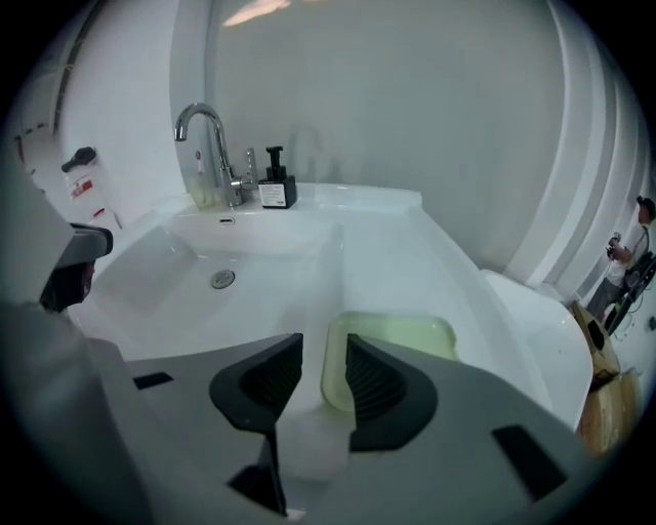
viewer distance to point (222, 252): 41.2 centimetres
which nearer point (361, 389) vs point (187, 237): Point (361, 389)
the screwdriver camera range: Not found
